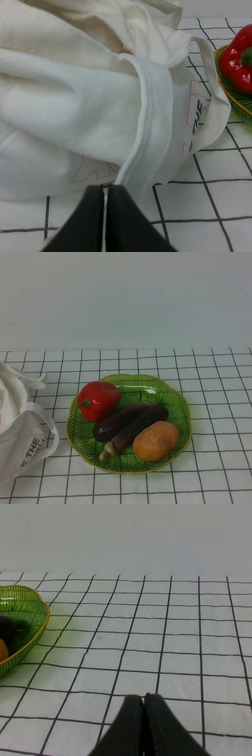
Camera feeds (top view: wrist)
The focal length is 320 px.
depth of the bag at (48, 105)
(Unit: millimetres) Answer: 170
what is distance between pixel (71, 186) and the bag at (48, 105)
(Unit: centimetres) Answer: 9.3
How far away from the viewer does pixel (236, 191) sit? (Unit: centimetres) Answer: 29.3
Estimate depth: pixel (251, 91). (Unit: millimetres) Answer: 370
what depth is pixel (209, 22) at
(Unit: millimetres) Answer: 568
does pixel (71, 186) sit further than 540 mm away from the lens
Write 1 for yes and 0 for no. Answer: 0
